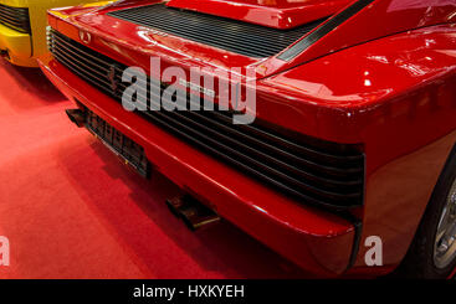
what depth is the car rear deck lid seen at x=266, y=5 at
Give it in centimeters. Estimated at 281 cm.
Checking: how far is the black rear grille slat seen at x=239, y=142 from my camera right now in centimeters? I'd estimate 207 cm.
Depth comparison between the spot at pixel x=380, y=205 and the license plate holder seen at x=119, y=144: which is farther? Looks like the license plate holder seen at x=119, y=144.
